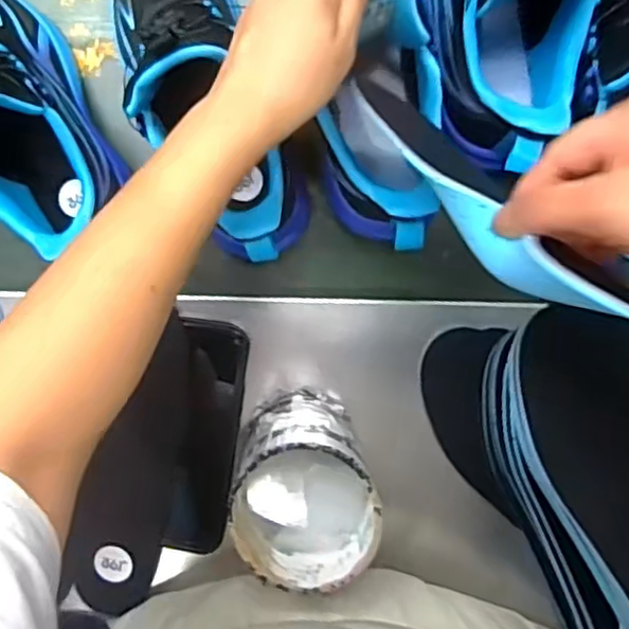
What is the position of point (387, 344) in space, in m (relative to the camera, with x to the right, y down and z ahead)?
(0.063, 0.025, 0.644)

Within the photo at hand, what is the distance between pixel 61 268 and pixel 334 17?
18.0 cm

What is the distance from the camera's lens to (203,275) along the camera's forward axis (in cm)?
50.6

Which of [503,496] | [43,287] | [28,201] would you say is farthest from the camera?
[503,496]

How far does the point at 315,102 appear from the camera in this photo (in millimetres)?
324

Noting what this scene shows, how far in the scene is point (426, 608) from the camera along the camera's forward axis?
17.29 inches

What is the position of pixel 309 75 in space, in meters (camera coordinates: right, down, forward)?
(-0.003, -0.114, 0.315)

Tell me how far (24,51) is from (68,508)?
1.045ft

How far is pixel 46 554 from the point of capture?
0.840 ft

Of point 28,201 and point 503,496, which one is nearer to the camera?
point 28,201

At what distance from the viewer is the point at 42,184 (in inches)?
18.12

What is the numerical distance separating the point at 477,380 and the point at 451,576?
0.504 ft

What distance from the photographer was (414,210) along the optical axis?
39.6 centimetres

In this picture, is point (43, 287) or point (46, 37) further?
point (46, 37)

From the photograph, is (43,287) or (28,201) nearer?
(43,287)

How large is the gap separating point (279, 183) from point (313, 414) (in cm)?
15.0

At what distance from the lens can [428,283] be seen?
0.498 m

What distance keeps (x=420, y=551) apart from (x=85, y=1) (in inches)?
19.35

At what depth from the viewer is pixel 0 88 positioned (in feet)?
1.172

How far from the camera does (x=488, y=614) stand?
0.457 metres

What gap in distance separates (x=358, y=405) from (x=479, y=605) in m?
0.218

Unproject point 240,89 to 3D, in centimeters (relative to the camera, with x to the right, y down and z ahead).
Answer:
(-3.5, -10.7, 31.0)

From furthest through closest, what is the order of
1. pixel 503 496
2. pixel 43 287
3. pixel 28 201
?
pixel 503 496, pixel 28 201, pixel 43 287
